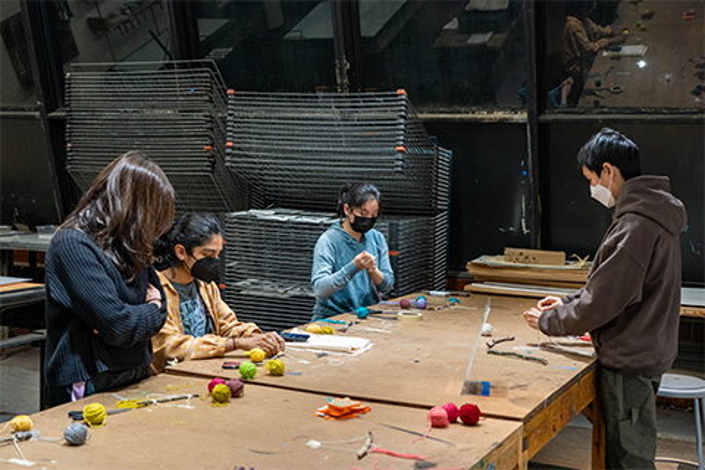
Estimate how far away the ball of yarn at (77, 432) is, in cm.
230.1
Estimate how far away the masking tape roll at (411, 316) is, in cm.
418.2
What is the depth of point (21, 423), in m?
2.383
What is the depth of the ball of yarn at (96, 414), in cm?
245.9
